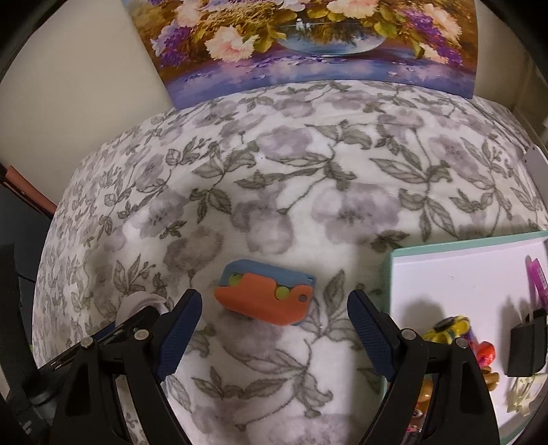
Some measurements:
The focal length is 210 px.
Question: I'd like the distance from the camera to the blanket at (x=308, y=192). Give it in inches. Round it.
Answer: about 7 in

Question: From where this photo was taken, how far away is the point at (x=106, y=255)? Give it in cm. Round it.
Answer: about 22 cm

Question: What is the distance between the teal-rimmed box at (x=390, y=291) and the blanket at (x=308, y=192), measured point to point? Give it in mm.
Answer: about 111 mm

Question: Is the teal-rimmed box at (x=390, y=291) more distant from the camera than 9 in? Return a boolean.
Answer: false

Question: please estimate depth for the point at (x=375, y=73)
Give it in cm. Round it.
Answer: about 23 cm

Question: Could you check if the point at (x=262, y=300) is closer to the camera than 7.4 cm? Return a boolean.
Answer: false

